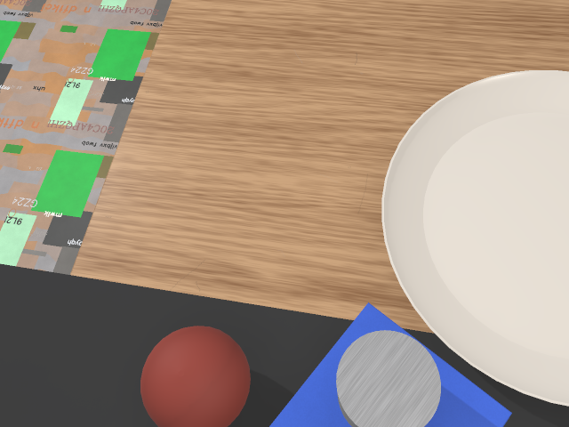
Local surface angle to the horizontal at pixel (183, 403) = 27 deg
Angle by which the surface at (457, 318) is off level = 22 deg
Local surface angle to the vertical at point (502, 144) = 90 deg
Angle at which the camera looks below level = 65 deg
